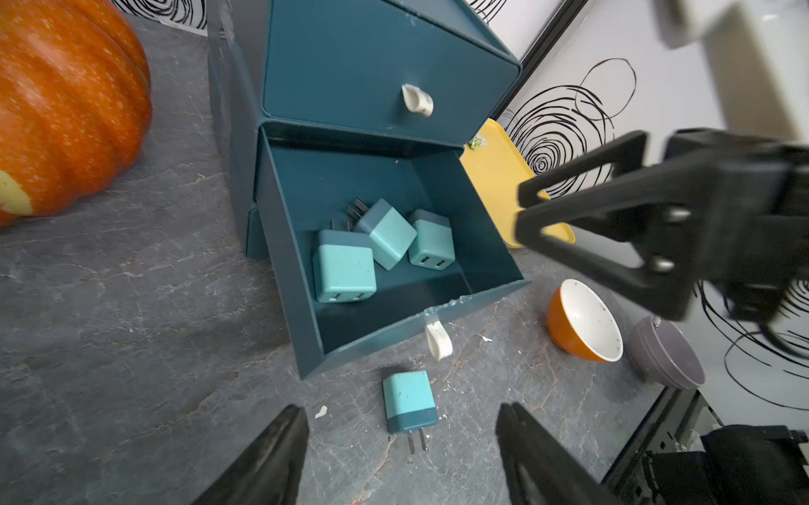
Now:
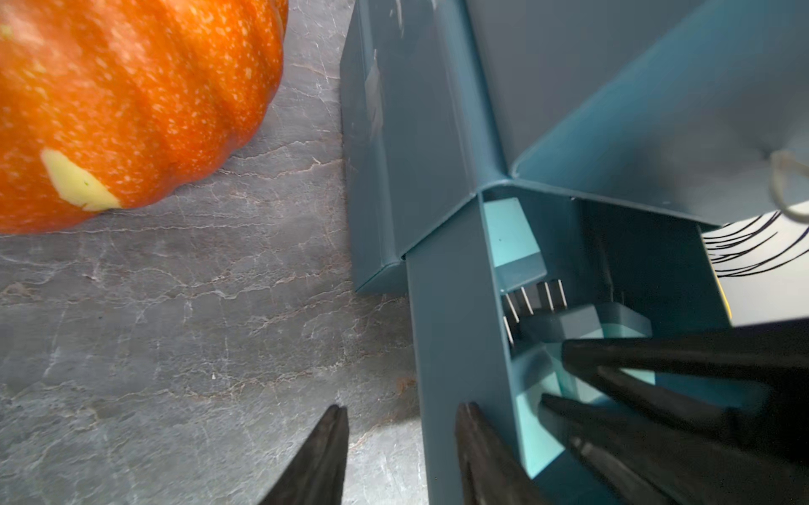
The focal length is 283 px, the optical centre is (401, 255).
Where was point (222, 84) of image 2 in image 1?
[100, 112]
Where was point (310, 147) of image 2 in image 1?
[194, 167]
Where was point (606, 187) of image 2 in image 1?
[333, 118]
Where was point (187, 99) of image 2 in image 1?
[75, 121]
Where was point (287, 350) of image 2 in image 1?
[194, 305]
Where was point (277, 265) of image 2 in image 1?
[177, 249]
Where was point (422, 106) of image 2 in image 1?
[236, 101]
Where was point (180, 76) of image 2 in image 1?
[68, 106]
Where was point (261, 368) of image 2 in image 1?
[173, 319]
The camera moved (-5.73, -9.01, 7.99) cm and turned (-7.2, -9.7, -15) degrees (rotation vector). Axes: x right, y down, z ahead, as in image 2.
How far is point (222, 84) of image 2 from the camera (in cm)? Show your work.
Same point in image 1: (100, 112)
Lens distortion: small, but non-square pixels can throw off triangulation
Depth by eye ≈ 12.4 cm
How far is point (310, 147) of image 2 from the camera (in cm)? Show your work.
Same point in image 1: (194, 167)
Lens distortion: small
Without the rotation = (194, 167) rotated by (7.2, 9.7, 15) degrees = (282, 93)
Parallax in y = 93 − 147 = -54 px
Pixels from centre = 93 − 255 = -162 px
Depth = (focal length × move down − pixels from centre × move ahead) / parallax = (283 × (-9.01) − (-162) × 7.99) / (-54) = (-2549.83 − (-1294.38)) / (-54) = -1255.45 / (-54) = 23.2 cm
